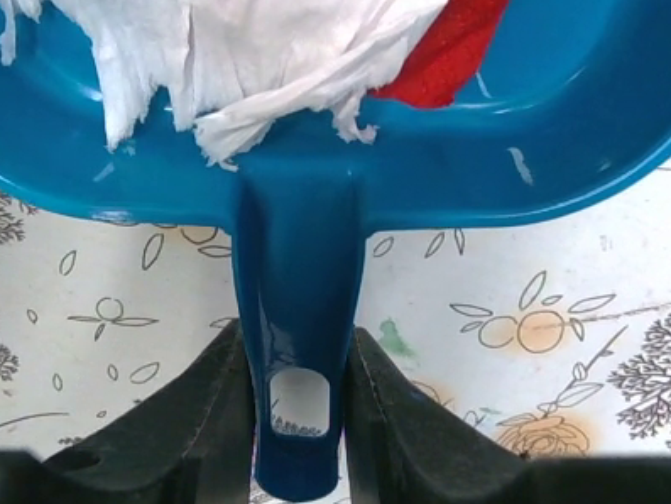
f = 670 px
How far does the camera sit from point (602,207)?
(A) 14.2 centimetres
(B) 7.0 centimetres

(A) 14.2 centimetres

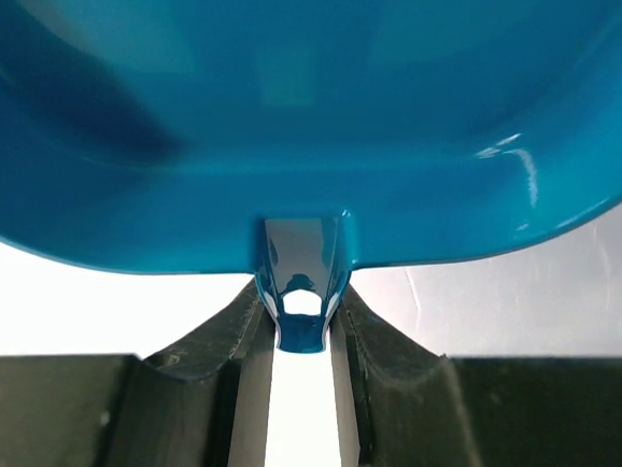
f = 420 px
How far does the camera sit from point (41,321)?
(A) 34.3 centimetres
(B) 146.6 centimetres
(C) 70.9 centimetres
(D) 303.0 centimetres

(A) 34.3 centimetres

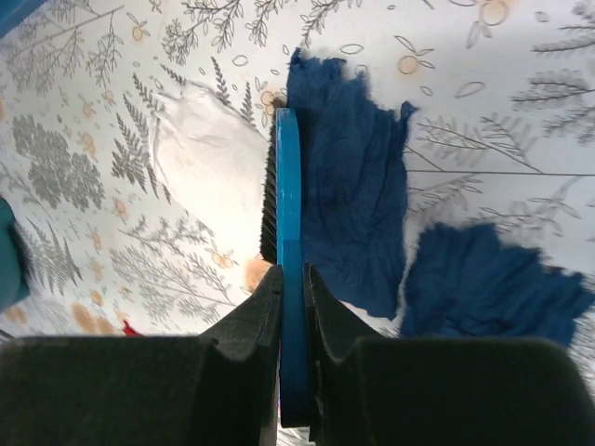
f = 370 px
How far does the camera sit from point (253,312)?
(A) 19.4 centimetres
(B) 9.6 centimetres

(B) 9.6 centimetres

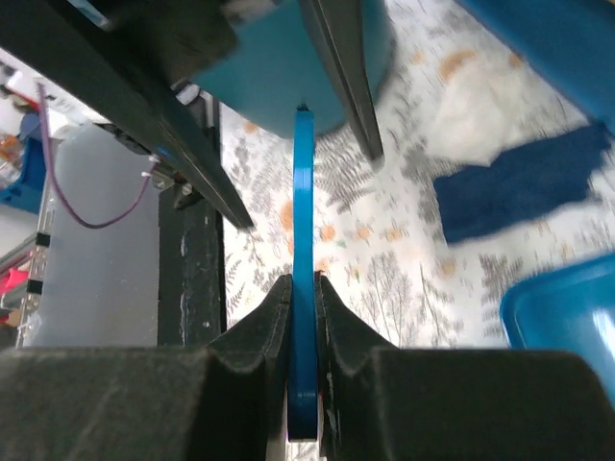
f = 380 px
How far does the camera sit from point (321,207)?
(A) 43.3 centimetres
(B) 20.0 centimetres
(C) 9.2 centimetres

(A) 43.3 centimetres

